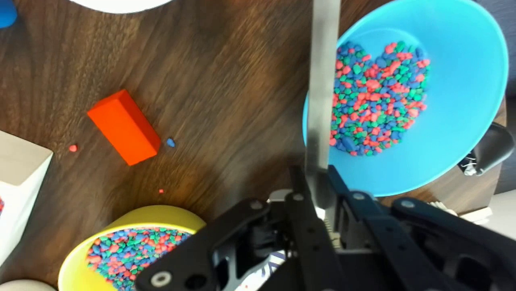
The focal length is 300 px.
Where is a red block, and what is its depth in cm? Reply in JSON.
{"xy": [125, 127], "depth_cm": 25.2}
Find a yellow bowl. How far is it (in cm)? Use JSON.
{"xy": [157, 216], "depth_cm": 27.3}
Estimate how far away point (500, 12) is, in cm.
28.2
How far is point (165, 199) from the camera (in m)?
0.328
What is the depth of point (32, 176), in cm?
25.4
